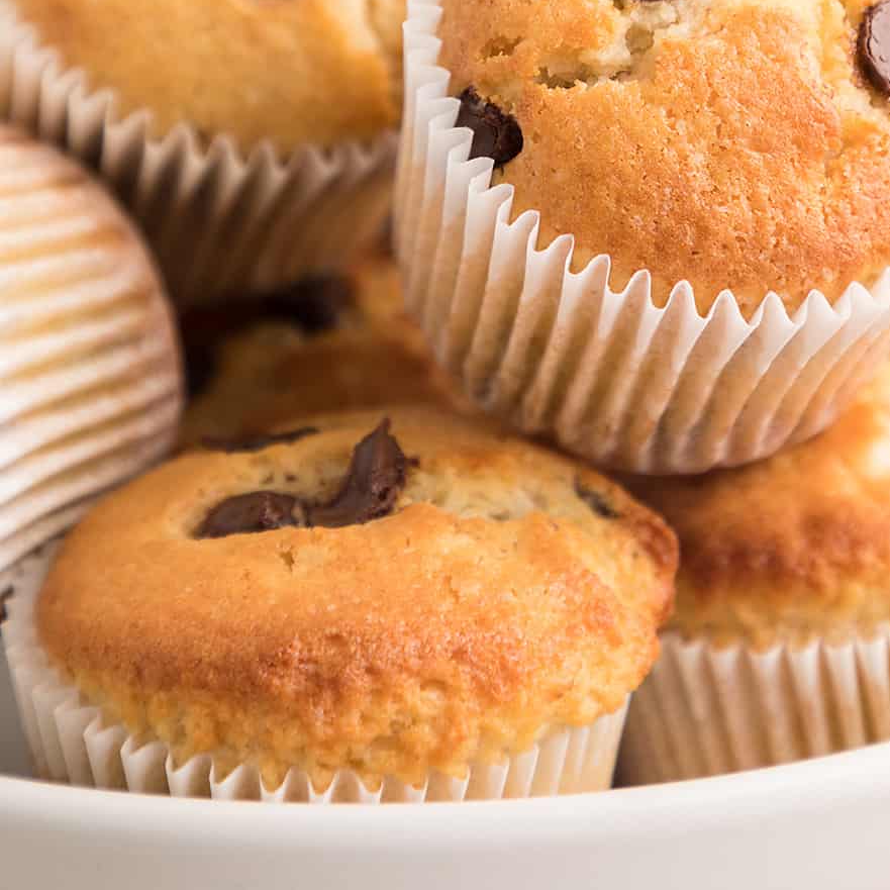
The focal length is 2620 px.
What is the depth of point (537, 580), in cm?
26.3
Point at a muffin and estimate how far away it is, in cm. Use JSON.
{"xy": [691, 128], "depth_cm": 27.0}
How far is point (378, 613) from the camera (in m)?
0.26
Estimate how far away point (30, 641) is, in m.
0.27
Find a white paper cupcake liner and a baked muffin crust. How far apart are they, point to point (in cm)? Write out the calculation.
White paper cupcake liner: at (607, 330), depth ≈ 27.3 cm
Baked muffin crust: at (364, 603), depth ≈ 25.8 cm
Difference in the image plane ≈ 3.5 cm
Depth difference = 27.3 - 25.8 = 1.5 cm
Distance = √(difference in the image plane² + depth difference²) = √(3.5² + 1.5²) = 3.8 cm
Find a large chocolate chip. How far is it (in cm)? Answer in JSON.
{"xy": [340, 510], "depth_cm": 27.3}
